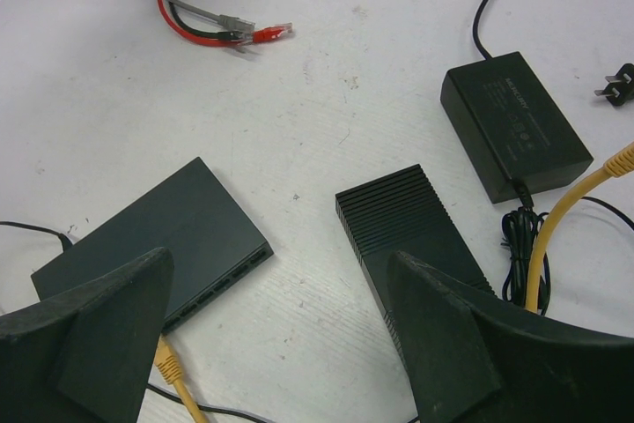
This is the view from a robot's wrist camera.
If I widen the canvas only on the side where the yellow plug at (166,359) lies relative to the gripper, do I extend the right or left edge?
left
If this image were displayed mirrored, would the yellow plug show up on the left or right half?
right
